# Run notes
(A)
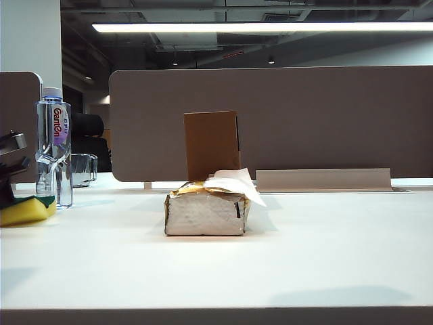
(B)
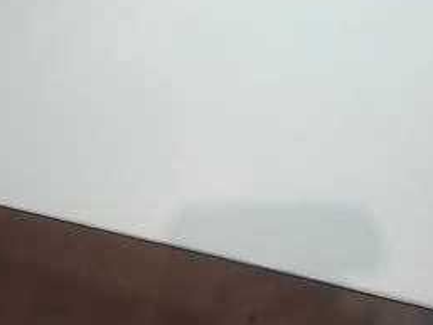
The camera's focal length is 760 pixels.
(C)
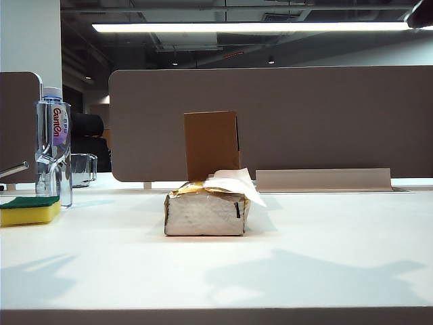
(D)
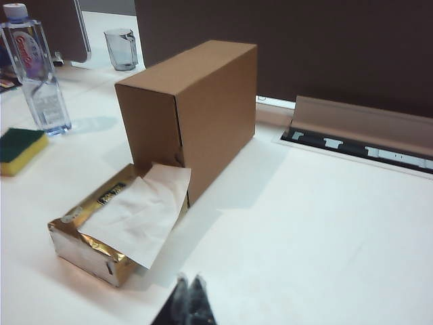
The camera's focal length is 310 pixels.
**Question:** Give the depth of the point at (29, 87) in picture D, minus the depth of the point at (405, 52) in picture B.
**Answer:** 9.5 in

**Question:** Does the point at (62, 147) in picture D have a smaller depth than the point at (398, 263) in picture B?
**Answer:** No

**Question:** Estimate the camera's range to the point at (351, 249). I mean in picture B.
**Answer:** About 11.8 in

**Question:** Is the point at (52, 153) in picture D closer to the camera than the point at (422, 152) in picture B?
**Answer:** No

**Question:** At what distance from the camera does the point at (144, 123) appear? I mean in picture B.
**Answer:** About 14.6 in

